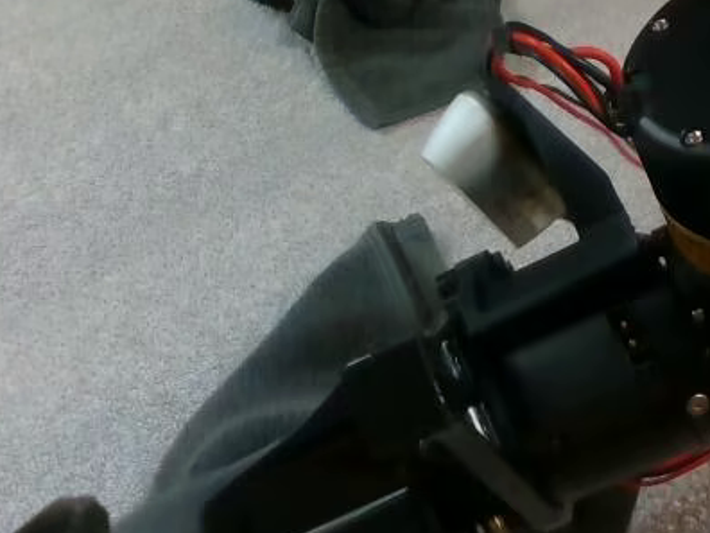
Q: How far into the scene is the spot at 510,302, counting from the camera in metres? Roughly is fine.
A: approximately 0.26 m
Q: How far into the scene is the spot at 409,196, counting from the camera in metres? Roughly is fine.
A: approximately 0.54 m
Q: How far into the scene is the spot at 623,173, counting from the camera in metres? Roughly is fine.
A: approximately 0.57 m
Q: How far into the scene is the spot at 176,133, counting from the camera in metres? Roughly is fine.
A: approximately 0.55 m
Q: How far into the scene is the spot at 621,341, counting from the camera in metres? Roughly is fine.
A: approximately 0.25 m
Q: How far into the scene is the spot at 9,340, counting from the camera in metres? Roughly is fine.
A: approximately 0.46 m
